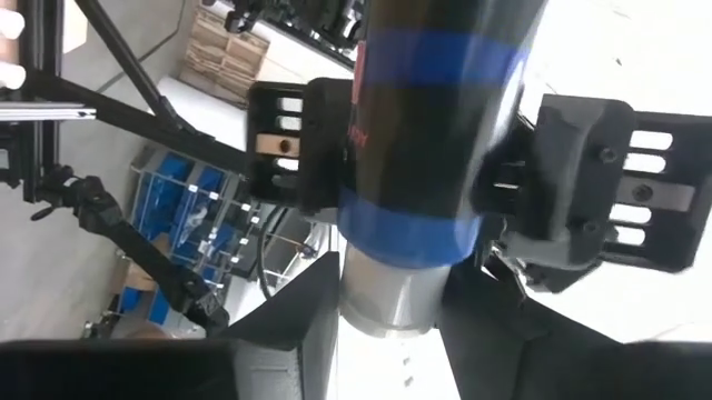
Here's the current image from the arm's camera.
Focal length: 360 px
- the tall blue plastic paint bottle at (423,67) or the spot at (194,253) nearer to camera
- the tall blue plastic paint bottle at (423,67)
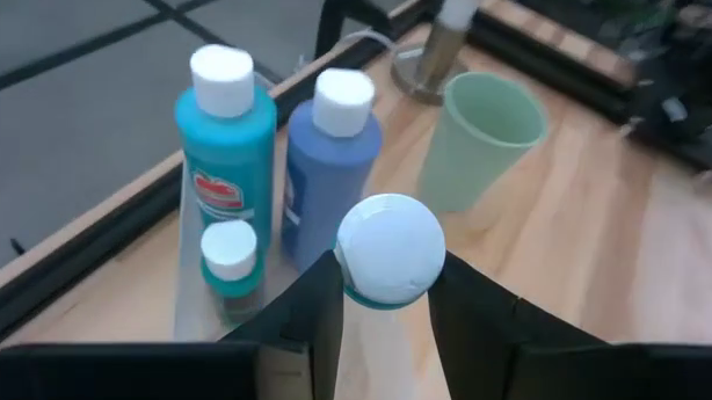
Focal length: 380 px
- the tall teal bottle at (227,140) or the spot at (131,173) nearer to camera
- the tall teal bottle at (227,140)
